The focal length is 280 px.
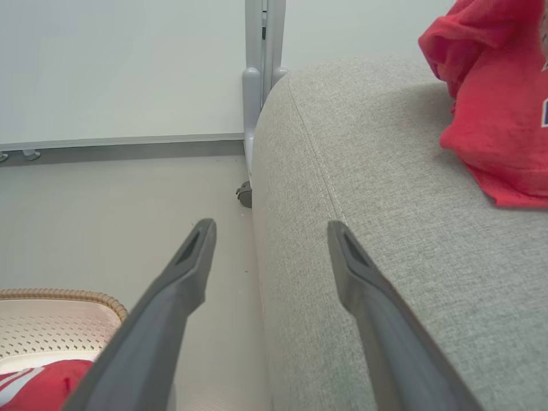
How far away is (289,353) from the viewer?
19.3cm

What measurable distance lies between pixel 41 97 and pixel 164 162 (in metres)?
0.294

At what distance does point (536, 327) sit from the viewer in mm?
121

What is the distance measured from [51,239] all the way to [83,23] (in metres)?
0.426

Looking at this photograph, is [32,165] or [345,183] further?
[32,165]

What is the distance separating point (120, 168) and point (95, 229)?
0.203 metres

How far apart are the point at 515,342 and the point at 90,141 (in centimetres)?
80.3

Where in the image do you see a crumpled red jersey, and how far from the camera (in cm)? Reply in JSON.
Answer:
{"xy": [517, 125], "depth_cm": 14.7}

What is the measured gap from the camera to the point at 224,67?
59.3 cm

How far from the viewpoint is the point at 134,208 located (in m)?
0.609

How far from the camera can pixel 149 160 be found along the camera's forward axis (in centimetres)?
73.1

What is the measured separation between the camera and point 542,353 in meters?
0.115

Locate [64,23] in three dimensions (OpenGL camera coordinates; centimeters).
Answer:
(-39.1, 34.0, -48.4)

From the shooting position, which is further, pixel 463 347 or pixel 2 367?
pixel 2 367

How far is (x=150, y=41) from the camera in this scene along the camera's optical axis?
0.534 meters

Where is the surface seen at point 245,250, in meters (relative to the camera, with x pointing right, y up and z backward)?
(-0.057, -0.089, -0.548)

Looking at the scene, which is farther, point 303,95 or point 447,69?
point 303,95

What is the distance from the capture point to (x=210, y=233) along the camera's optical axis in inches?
3.90
